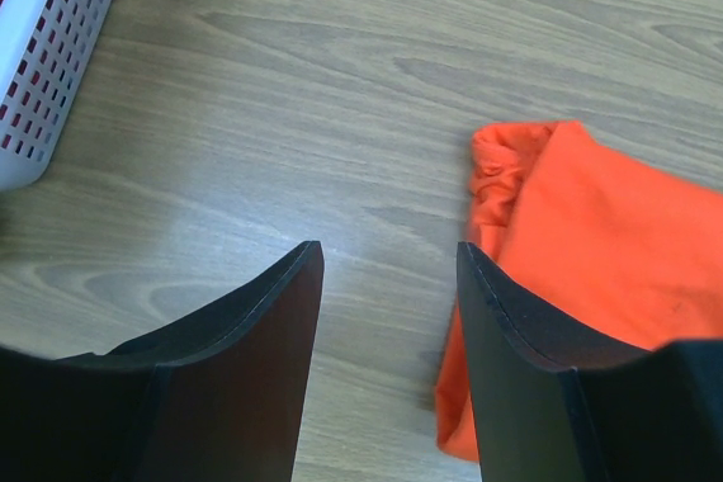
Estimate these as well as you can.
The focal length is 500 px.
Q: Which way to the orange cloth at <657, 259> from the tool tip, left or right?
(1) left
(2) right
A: (2)
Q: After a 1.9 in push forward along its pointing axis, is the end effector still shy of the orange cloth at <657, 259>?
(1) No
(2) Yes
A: (2)
